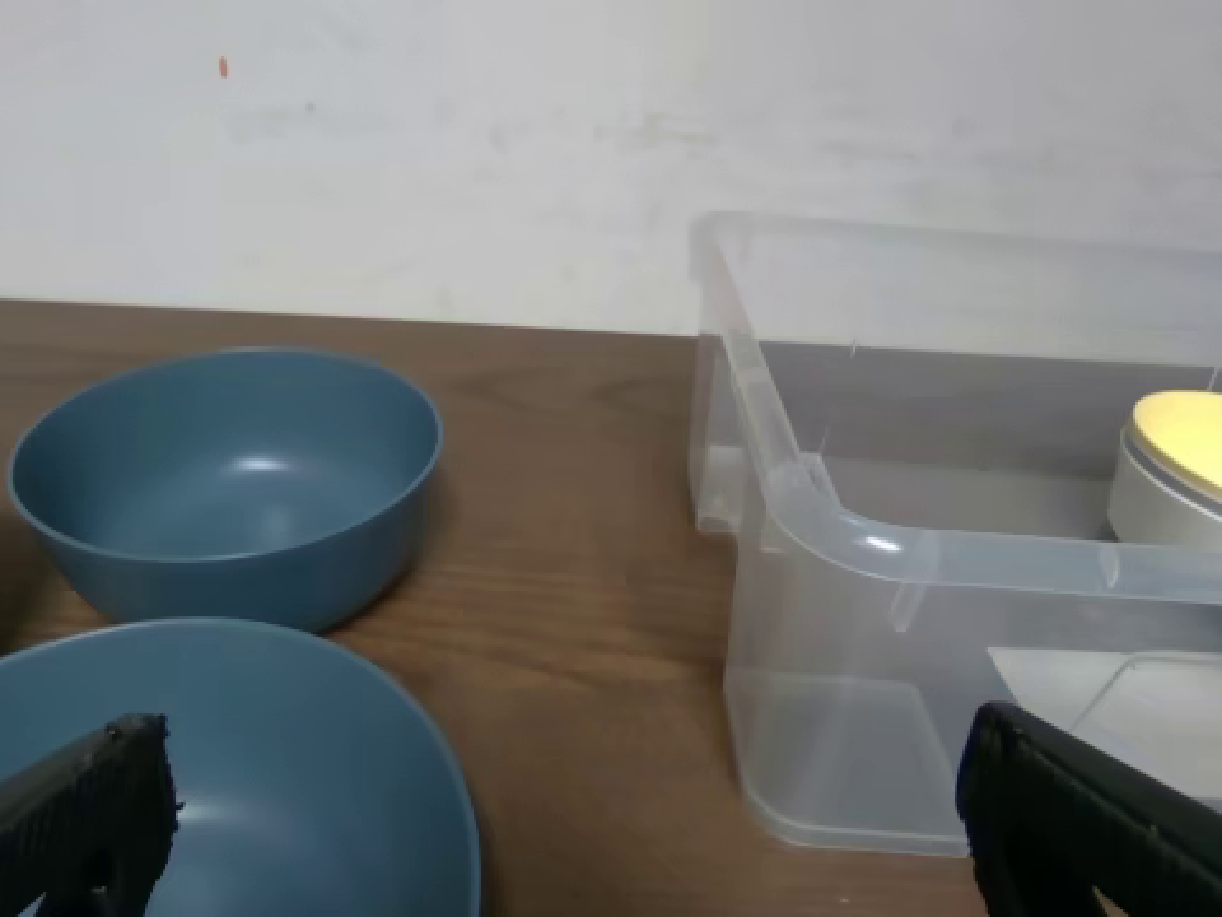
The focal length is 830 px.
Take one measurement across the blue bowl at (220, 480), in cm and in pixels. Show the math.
Real size ≈ 15.5 cm
Edges: (8, 476), (425, 494)
Size in the image = sqrt((425 - 8)^2 + (494 - 476)^2) = 417 px
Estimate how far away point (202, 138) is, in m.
0.539
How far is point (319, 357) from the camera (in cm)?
39.8
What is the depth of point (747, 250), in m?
0.410
